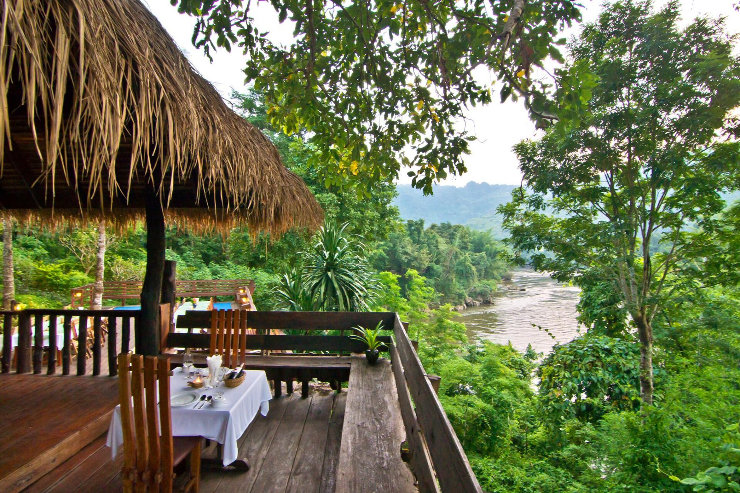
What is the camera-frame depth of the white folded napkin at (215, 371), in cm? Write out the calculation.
Edges: (213, 355), (215, 385)
True size across the view ~ 19.7 cm
Apparent size = sqrt((215 - 213)**2 + (385 - 355)**2) = 30 px
Focal length ~ 380 px
Depth = focal length * true size / apparent size = 380 * 19.7 / 30 = 249.5 cm
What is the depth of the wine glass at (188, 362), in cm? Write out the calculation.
Edges: (188, 348), (187, 376)
True size across the view ~ 19.6 cm
Apparent size = sqrt((188 - 187)**2 + (376 - 348)**2) = 28 px
Depth = focal length * true size / apparent size = 380 * 19.6 / 28 = 266.0 cm
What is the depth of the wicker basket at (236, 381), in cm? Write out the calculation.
Edges: (224, 382), (245, 376)
True size across the view ~ 14.4 cm
Apparent size = sqrt((245 - 224)**2 + (382 - 376)**2) = 22 px
Depth = focal length * true size / apparent size = 380 * 14.4 / 22 = 248.7 cm
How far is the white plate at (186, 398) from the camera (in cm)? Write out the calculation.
Edges: (170, 400), (199, 397)
True size across the view ~ 16.6 cm
Apparent size = sqrt((199 - 170)**2 + (400 - 397)**2) = 29 px
Depth = focal length * true size / apparent size = 380 * 16.6 / 29 = 217.5 cm
